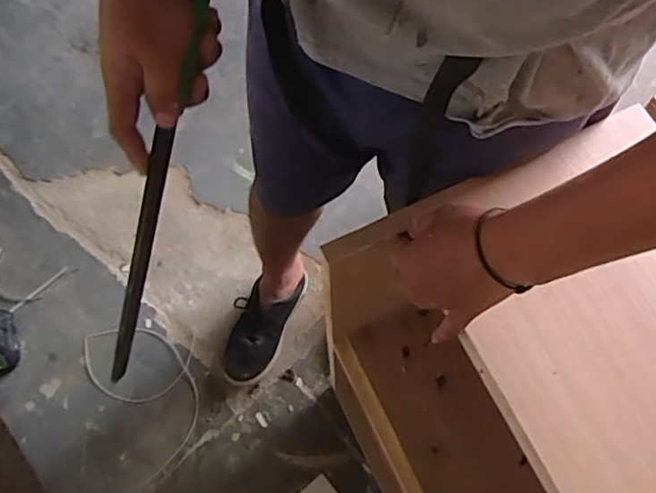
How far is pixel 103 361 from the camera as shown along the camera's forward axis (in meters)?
1.14

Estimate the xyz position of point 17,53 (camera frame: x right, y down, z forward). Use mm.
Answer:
(-762, -472, 1483)

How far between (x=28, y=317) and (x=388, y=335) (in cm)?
83.4

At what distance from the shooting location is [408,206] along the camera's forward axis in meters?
0.51

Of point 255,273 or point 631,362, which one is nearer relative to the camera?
point 631,362

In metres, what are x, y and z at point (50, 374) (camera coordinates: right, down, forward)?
(-0.550, 0.255, 1.165)

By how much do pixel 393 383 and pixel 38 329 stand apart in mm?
822

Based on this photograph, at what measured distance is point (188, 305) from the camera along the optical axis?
1203mm

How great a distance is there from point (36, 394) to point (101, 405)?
13.2cm

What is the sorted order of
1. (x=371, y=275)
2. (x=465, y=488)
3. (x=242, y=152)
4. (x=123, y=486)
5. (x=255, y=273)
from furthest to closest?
(x=242, y=152) > (x=255, y=273) > (x=123, y=486) > (x=371, y=275) > (x=465, y=488)

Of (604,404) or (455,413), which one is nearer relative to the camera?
(604,404)

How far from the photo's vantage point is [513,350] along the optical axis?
0.46 metres

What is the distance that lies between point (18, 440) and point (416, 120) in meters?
1.05

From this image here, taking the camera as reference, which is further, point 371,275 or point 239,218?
point 239,218

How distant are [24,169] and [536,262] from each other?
4.167ft

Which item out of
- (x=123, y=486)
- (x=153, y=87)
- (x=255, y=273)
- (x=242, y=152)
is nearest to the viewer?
(x=153, y=87)

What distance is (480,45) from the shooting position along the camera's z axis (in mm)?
330

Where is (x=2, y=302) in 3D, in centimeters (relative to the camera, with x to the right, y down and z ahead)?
(-68.9, 12.0, 125.8)

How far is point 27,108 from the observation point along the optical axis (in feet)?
4.58

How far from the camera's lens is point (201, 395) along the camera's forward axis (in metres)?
1.13

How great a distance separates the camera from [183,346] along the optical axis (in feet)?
3.82

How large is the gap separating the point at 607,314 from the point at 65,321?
1.06 meters

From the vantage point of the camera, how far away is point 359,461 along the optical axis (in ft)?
3.51
